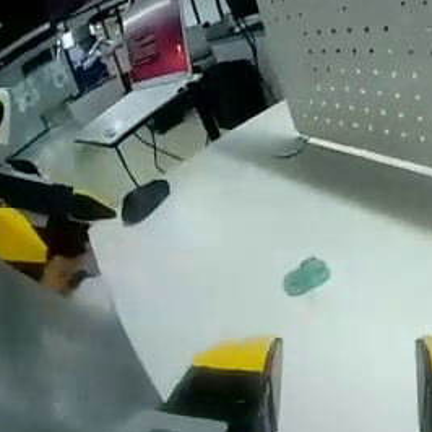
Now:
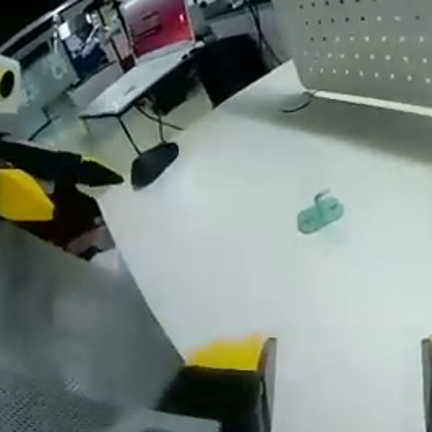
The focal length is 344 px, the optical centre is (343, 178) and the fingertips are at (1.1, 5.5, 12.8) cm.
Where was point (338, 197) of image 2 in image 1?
[325, 260]
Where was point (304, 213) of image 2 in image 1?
[291, 275]
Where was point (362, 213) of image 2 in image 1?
[350, 272]
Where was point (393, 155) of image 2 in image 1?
[383, 214]
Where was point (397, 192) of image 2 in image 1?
[384, 256]
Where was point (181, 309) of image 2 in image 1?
[165, 353]
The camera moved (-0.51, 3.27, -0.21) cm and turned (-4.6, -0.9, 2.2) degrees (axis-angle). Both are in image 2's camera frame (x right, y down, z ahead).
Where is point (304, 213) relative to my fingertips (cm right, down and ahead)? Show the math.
In image 1: (291, 275)
Lens distortion: too large to triangulate
Depth by eye ≈ 32.7 cm
Right of the camera = (x − centre x) × depth ÷ focal length = (304 − 343) × 32.7 ÷ 344 = -3.7 cm
Down from the camera = (y − centre y) × depth ÷ focal length = (213 − 178) × 32.7 ÷ 344 = 3.3 cm
From the fingertips = (right, down, depth) − fingertips = (-3.7, 3.3, 32.7) − (1.1, 5.5, 12.8) = (-4.8, -2.2, 19.9) cm
Is that point where the fingertips would close? no
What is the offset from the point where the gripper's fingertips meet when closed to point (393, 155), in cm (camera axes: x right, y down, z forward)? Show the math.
In image 1: (383, 214)
Lens distortion: small
Without the rotation = (383, 214) rotated by (4.6, 0.9, -2.2) degrees = (389, 185)
Disparity in y = 185 − 155 = 30 px
Pixels from centre = 185 − 178 = 7 px
Depth = (focal length × move down − pixels from centre × move ahead) ÷ disparity = (344 × 3.27 − 7 × (-0.21)) ÷ 30 = (1124.88 − (-1.47)) ÷ 30 = 1126.35 ÷ 30 = 37.5 cm
Right of the camera = (x − centre x) × depth ÷ focal length = (393 − 343) × 37.5 ÷ 344 = 5.5 cm
Down from the camera = (y − centre y) × depth ÷ focal length = (155 − 178) × 37.5 ÷ 344 = -2.5 cm
From the fingertips = (right, down, depth) − fingertips = (5.5, -2.5, 37.5) − (1.1, 5.5, 12.8) = (4.4, -8.0, 24.7) cm
Is that point where the fingertips would close? no
